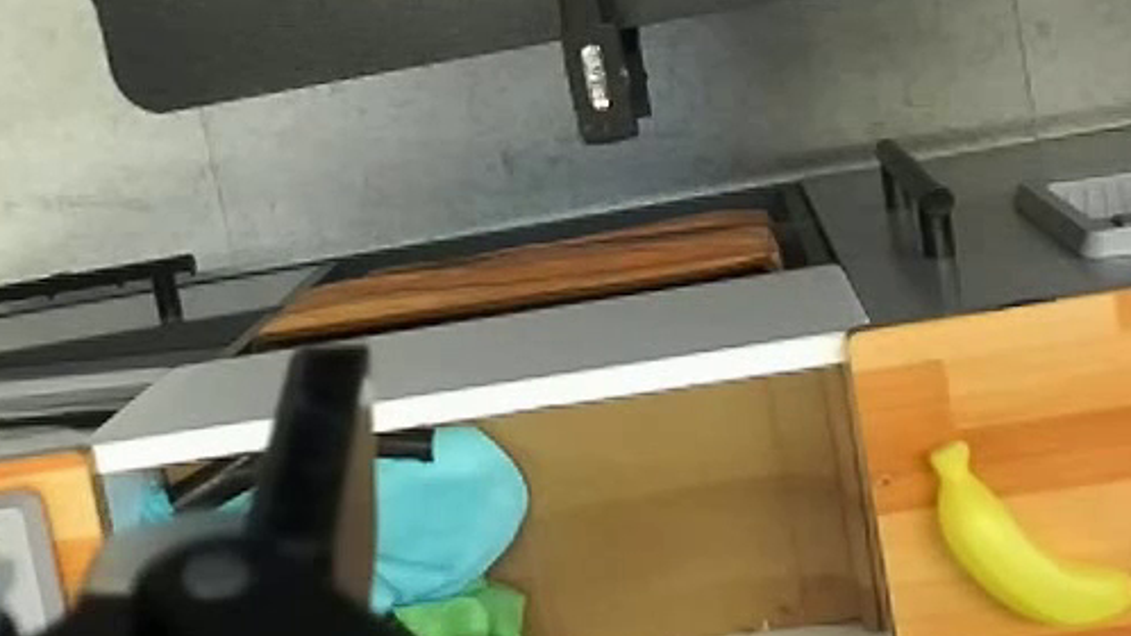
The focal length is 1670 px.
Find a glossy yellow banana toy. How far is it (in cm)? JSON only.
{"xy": [1059, 591], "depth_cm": 65.8}
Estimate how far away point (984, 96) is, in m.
1.281
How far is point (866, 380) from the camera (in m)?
0.684
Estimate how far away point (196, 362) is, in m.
1.016
